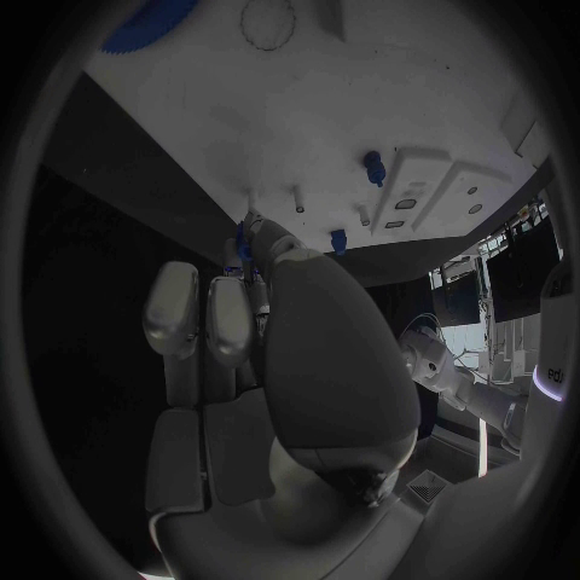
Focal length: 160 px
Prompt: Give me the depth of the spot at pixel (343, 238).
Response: ~195 millimeters.

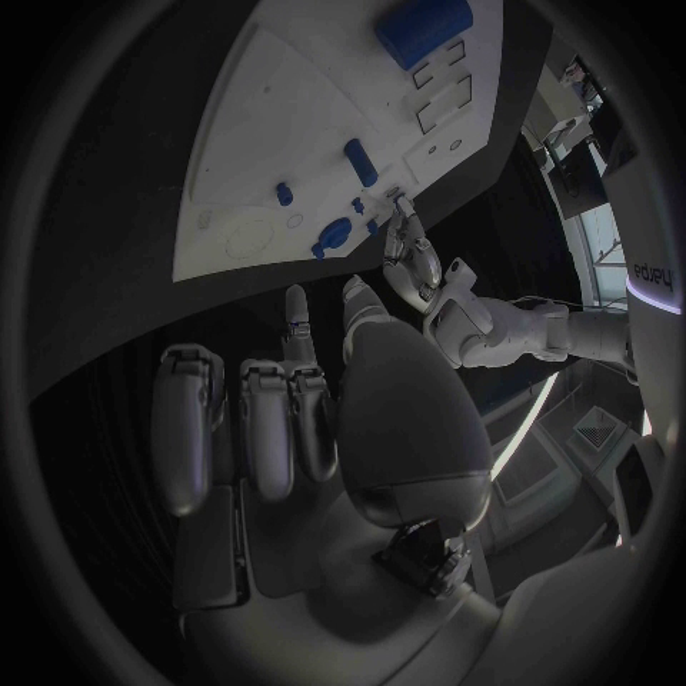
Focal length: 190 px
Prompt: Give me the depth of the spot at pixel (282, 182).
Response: ~145 millimeters.

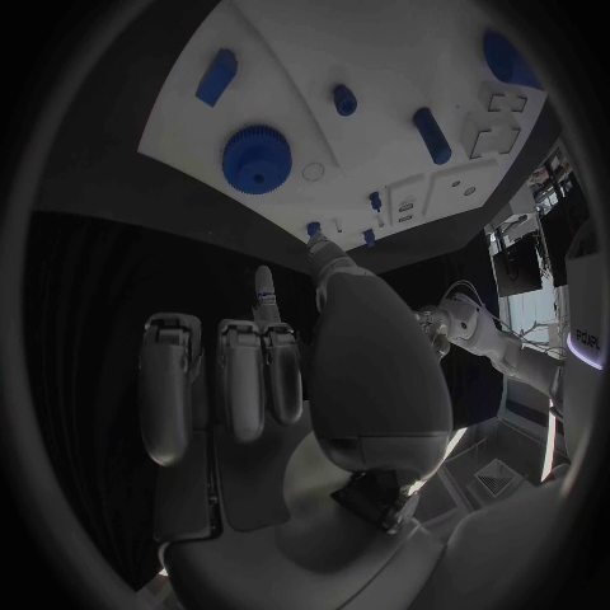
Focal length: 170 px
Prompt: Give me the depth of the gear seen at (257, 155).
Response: ~111 millimeters.

